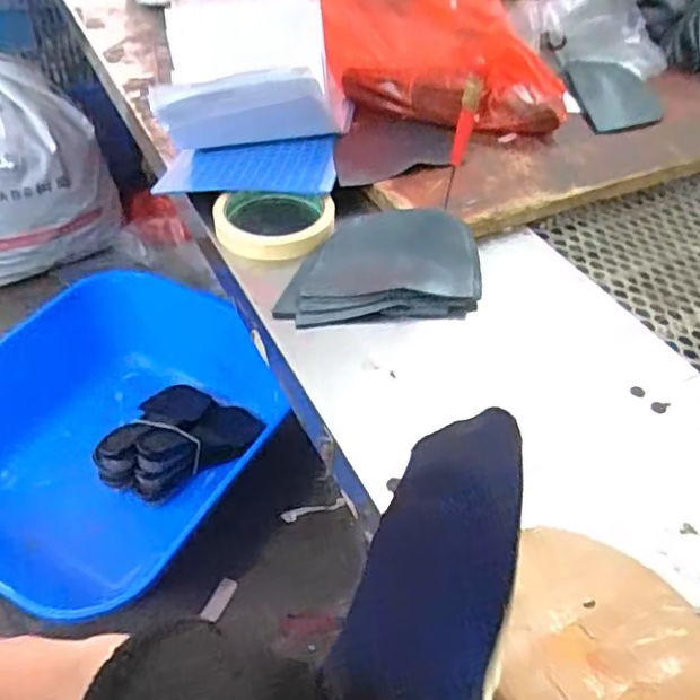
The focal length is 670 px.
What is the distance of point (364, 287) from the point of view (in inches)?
18.39

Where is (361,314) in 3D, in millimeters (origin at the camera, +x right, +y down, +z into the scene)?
(8, -24, 462)

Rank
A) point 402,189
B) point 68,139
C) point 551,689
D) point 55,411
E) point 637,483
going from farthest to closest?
point 68,139 → point 55,411 → point 402,189 → point 637,483 → point 551,689

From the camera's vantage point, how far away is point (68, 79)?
1.57 meters

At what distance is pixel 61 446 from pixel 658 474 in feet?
3.67

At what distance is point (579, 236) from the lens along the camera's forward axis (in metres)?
0.57

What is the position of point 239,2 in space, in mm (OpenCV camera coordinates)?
(-85, -269, 522)

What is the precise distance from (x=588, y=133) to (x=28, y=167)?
112.4 cm

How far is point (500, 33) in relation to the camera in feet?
1.96

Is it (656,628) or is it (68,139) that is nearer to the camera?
(656,628)

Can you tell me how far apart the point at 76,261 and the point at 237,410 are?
622 mm

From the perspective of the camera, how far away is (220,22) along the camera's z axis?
0.54m

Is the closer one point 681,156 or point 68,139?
point 681,156

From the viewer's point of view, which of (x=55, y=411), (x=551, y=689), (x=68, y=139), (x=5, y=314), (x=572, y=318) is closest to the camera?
(x=551, y=689)

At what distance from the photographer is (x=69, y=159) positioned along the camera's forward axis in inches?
55.30

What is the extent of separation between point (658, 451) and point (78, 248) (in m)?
1.44

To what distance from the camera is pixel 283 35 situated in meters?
0.54

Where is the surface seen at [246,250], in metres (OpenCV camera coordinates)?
(-0.077, -0.074, 0.501)

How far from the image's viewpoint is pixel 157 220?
169.4 centimetres

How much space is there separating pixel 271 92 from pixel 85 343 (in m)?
0.91

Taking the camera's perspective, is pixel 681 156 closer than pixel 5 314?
Yes

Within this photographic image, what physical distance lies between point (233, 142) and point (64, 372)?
835 millimetres

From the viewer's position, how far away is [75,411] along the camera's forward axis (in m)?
1.26
